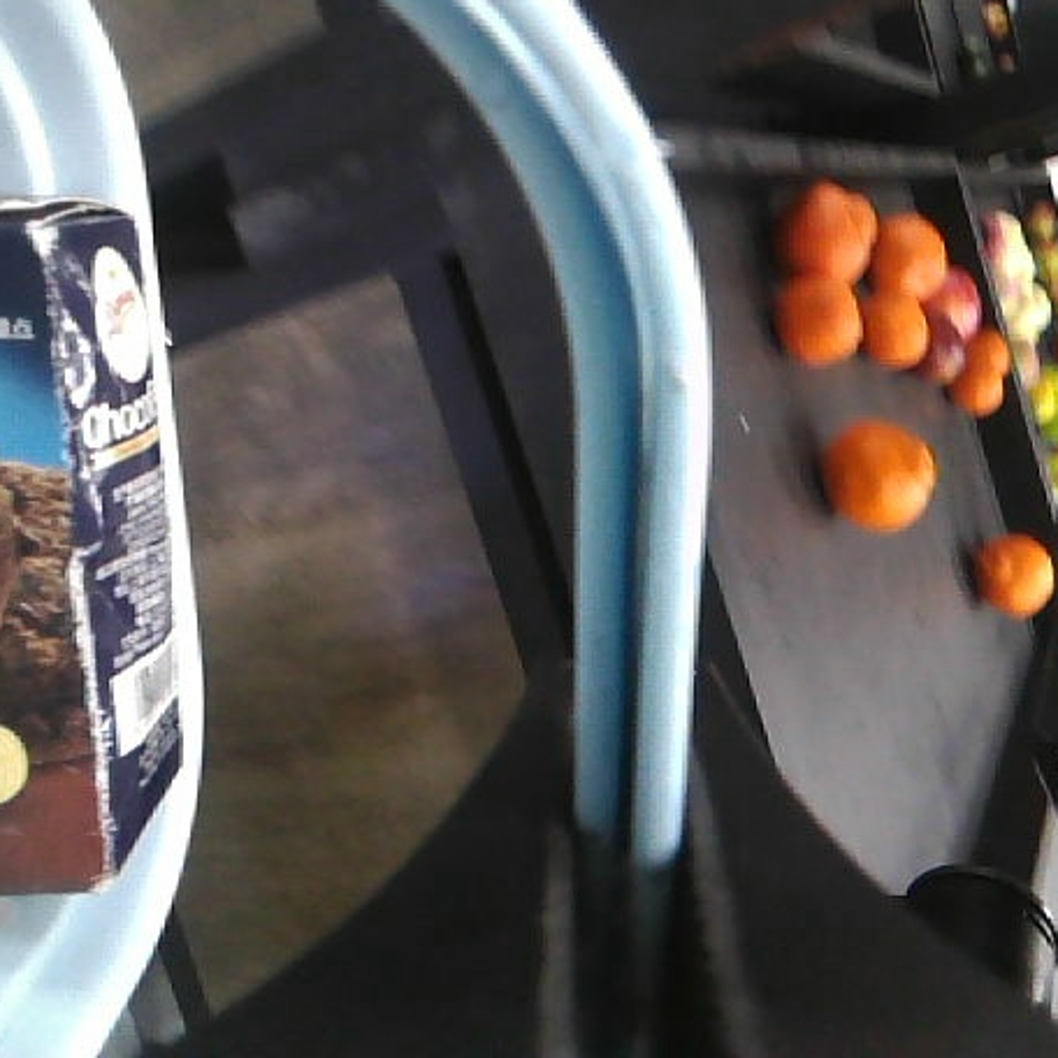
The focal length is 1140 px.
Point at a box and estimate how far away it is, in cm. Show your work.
Pixel: (45, 664)
Edge pixels: (47, 203), (47, 889)
Apparent span = 889 - 203 = 686 px
True span: about 11.5 cm
Distance = focal length * true span / apparent span = 1140 * 11.5 / 686 = 19.1 cm
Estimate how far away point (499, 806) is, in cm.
8.6
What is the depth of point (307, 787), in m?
0.913
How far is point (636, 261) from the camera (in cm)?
7.9
